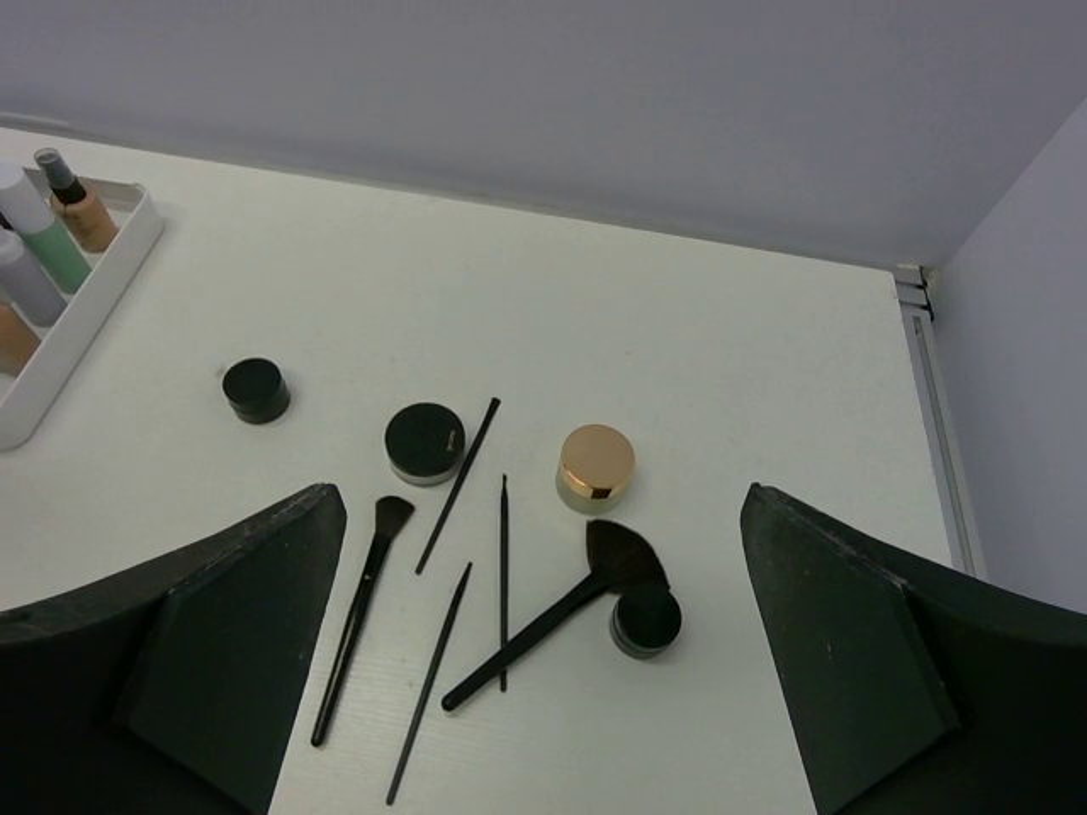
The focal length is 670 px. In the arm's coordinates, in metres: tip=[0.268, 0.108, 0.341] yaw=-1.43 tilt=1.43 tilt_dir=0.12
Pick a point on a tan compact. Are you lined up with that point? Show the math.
Tan compact: pixel (595, 474)
Spot straight below the gripper: (498, 719)
Offset right in the picture ≈ 0.064 m
Offset up in the picture ≈ 0.160 m
Picture right, in the arm's axes = (cos(yaw), sin(yaw)) = (cos(-1.43), sin(-1.43)) = (0.140, -0.990)
Picture up, in the arm's axes = (-sin(yaw), cos(yaw)) = (0.990, 0.140)
Move = offset right * picture right + offset up * picture up = 0.064 * (0.140, -0.990) + 0.160 * (0.990, 0.140) = (0.167, -0.041) m
Target = tip + move = (0.268, 0.108) + (0.167, -0.041) = (0.435, 0.067) m
Length of the move = sqrt(0.167^2 + (-0.041)^2) = 0.172 m
Lined up (within 0.02 m)? 0.172 >= 0.02, so no
